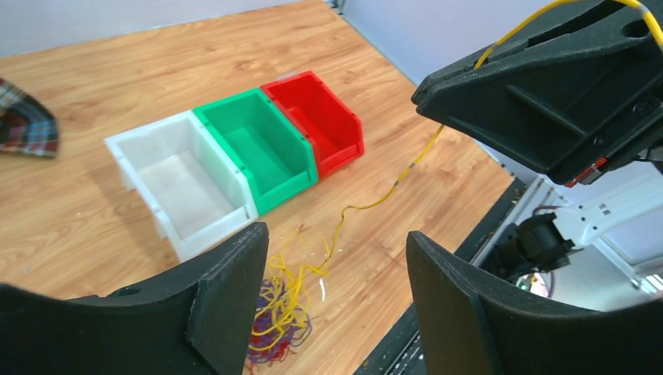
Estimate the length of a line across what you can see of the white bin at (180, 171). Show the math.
True span ≈ 12.3 cm
Edges: (147, 203), (222, 149)
Span in the image = √((222 - 147)² + (203 - 149)²) = 92 px
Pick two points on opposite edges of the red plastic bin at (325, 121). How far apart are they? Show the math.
True span ≈ 18.5 cm
Edges: (293, 77), (348, 163)
Span in the image = √((348 - 293)² + (163 - 77)²) = 102 px
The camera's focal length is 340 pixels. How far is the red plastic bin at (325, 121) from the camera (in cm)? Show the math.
Depth = focal length · true span / span in the image = 340 · 18.5 / 102 = 61.7 cm
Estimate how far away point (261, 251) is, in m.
0.14
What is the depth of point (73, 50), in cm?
56.9
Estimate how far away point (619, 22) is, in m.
0.12
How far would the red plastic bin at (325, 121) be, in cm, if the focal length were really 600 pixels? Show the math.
Depth = focal length · true span / span in the image = 600 · 18.5 / 102 = 108.8 cm
